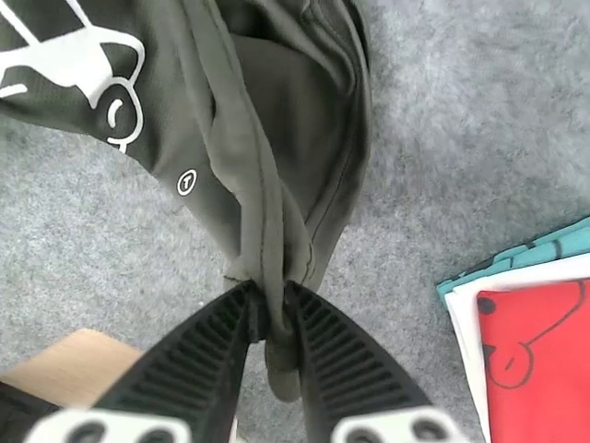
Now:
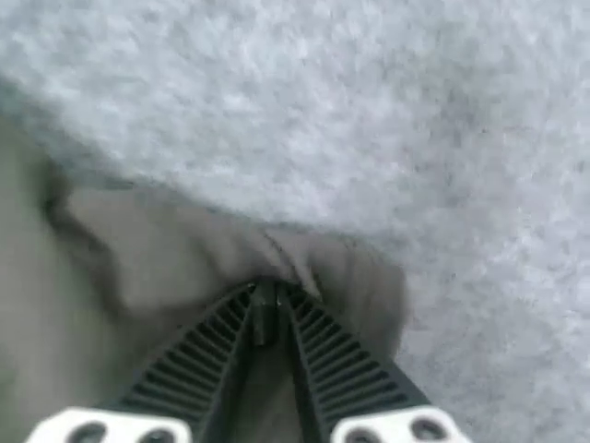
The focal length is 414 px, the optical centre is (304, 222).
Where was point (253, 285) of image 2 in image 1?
moved
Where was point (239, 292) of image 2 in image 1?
moved
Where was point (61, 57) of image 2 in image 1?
out of view
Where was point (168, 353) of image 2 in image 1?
on the gripper
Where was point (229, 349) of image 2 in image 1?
on the gripper
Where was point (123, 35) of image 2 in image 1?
out of view
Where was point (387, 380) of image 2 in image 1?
on the gripper
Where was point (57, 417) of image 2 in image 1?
on the gripper
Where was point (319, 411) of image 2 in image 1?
on the gripper
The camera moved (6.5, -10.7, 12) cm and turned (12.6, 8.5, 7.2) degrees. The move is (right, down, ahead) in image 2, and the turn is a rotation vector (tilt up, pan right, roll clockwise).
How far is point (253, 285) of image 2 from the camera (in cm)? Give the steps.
Same point in image 1: it moved, so can't triangulate
Depth by eye ≈ 12.0 cm
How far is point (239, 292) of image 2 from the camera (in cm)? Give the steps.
Same point in image 1: it moved, so can't triangulate
Depth by eye ≈ 11.7 cm
